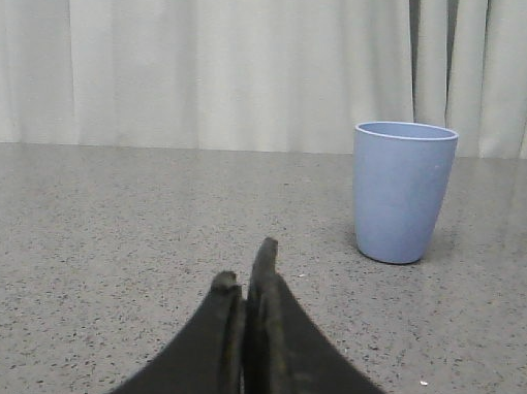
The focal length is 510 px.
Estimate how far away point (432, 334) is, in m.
0.314
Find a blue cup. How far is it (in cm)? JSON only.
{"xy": [403, 159], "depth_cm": 37.2}
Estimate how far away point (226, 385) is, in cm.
7.3
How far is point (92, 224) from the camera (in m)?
0.469
